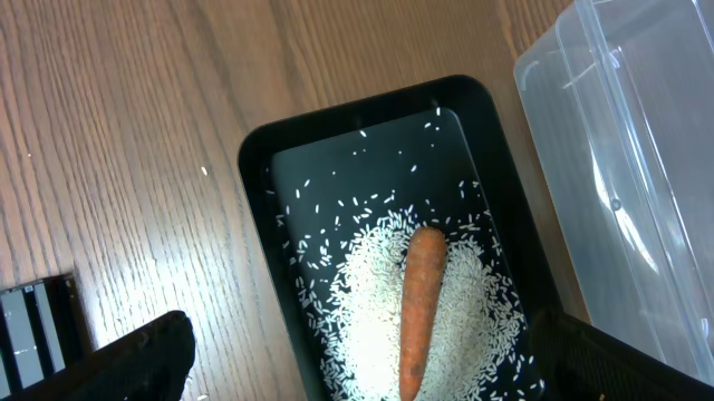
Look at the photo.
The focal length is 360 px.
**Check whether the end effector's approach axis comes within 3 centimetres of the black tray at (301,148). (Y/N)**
N

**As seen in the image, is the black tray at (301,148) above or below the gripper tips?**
above

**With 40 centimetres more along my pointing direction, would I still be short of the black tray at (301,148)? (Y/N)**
N

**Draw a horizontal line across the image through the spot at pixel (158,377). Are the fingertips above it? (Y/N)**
Y

